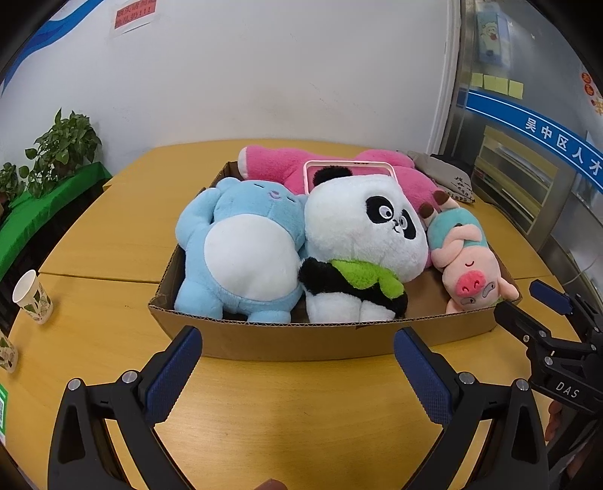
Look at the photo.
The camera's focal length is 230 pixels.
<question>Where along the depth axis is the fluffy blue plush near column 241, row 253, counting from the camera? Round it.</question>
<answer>approximately 8 in</answer>
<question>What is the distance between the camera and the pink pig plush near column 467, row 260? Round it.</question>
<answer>approximately 10 in</answer>
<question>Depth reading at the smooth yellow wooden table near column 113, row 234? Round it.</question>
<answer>approximately 14 in</answer>
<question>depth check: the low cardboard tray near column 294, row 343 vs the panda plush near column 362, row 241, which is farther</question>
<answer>the panda plush</answer>
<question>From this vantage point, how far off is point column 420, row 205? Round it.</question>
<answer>approximately 13 in</answer>
